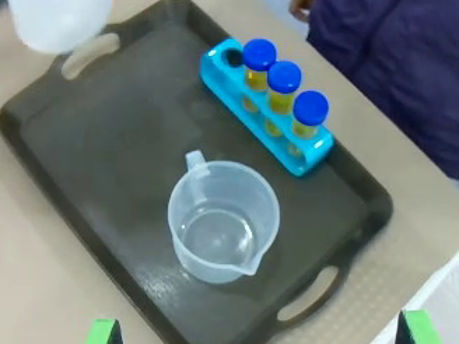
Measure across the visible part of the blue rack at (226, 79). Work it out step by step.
Real size ≈ 17.3 cm
Opposite edges: (209, 51), (318, 161)
Size in the image = √((318 − 209)² + (161 − 51)²) = 155 px
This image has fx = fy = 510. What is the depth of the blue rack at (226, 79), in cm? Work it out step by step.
Depth = focal length × real size ÷ size in the image = 510 × 17.3 ÷ 155 = 56.9 cm
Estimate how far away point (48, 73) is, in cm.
55.8
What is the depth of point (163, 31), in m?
0.624
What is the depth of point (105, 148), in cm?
55.9
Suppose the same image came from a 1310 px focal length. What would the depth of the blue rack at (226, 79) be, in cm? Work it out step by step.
Depth = focal length × real size ÷ size in the image = 1310 × 17.3 ÷ 155 = 146.2 cm
